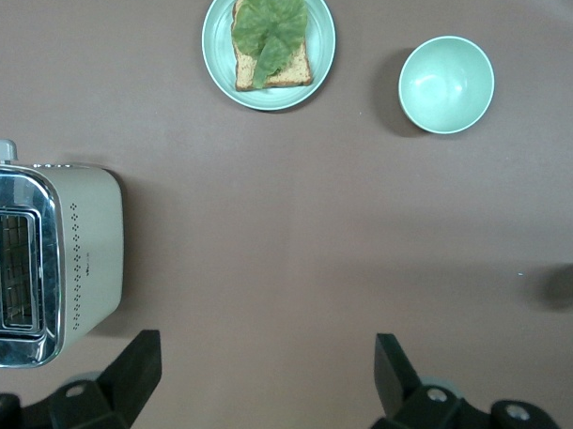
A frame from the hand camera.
- Given the spot at pixel (x=446, y=26) and the spot at pixel (x=256, y=392), return the one closer to the camera.
- the spot at pixel (x=446, y=26)
- Find the depth of the spot at pixel (x=204, y=310).
- 62.2 cm
- So how far is the spot at pixel (x=256, y=392) from the spot at pixel (x=102, y=119)?
- 52.9 cm
- How far into the scene is the spot at pixel (x=363, y=22), counting from the camera?
- 55.2 cm
- What's the length of the vector from the spot at pixel (x=446, y=26) to the spot at pixel (x=363, y=22)?
- 12.8 cm
- The spot at pixel (x=145, y=134) is how far from the camera?
- 58.5 cm
- Distance from camera to the spot at pixel (x=102, y=119): does it exceed 91 cm?
- no
